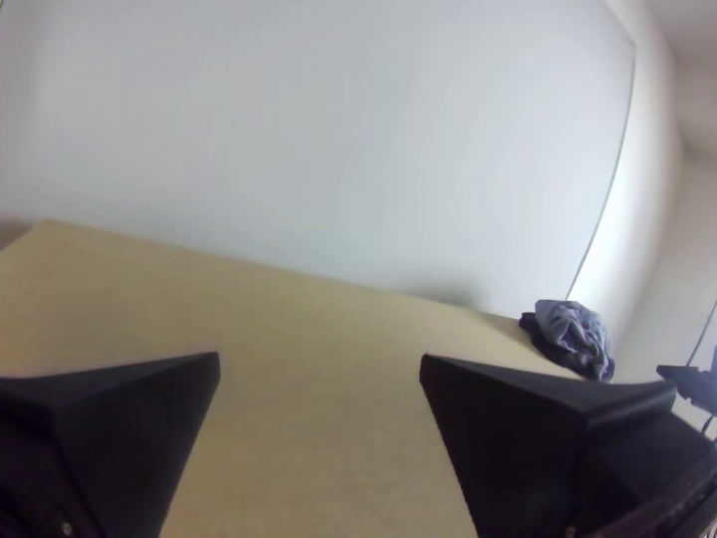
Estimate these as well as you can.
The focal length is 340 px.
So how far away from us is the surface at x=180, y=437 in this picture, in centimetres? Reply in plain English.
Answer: Maybe 7.3 cm.
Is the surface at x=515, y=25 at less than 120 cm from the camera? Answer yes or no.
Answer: Yes
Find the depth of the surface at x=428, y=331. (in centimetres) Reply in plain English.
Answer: Approximately 54.8 cm.
